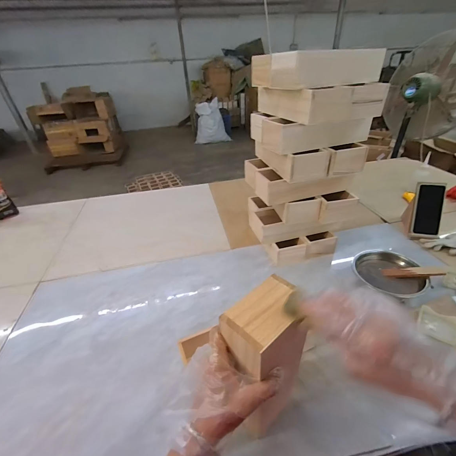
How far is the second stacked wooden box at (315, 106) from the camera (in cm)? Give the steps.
Edge pixels: (257, 106), (385, 101)
Actual size ≈ 33.1 cm
Apparent size = √((385 − 257)² + (106 − 101)²) = 128 px
Focal length ≈ 250 px
Distance = focal length × actual size / apparent size = 250 × 33.1 / 128 = 64.6 cm
